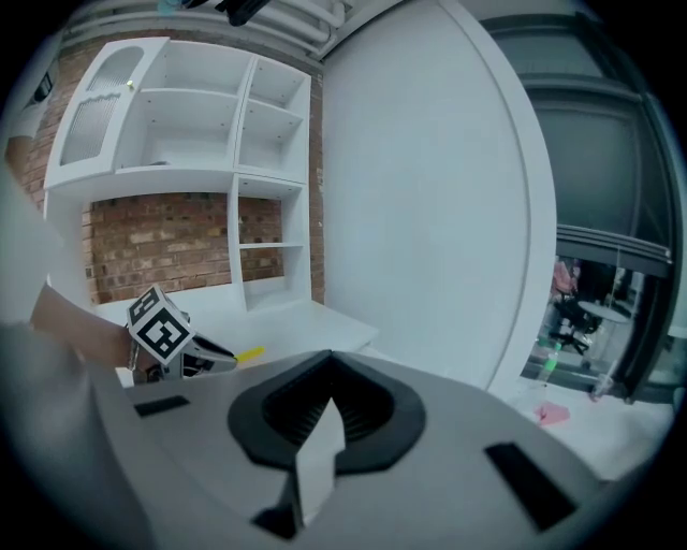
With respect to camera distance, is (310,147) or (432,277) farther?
(310,147)

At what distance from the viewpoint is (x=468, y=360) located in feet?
1.633

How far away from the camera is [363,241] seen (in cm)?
82.6

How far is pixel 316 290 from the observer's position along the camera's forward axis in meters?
1.110

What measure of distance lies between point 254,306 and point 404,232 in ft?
2.232

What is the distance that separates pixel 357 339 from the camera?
1.369 feet

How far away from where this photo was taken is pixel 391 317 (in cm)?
76.2

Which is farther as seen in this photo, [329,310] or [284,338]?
[329,310]

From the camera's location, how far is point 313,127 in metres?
0.879

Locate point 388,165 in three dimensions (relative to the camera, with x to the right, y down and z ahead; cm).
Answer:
(22.3, -49.1, 64.5)

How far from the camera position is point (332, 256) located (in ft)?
3.378

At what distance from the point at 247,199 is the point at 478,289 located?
106.7cm

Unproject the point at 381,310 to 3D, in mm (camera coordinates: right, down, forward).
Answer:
(216, 191, 800)

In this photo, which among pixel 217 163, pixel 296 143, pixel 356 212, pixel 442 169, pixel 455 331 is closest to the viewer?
pixel 217 163

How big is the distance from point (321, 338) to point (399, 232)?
1.749 ft

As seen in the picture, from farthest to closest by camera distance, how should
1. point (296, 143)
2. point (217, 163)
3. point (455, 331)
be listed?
point (296, 143) > point (455, 331) > point (217, 163)

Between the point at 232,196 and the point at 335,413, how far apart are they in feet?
2.301

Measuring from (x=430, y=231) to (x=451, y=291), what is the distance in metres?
0.243

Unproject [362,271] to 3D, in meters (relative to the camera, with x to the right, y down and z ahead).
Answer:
(0.123, -0.012, 0.861)

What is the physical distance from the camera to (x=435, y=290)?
0.588 m

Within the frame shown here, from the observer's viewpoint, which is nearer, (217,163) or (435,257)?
(217,163)

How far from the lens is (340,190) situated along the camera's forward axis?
88.8cm

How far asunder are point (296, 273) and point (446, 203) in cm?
67.6
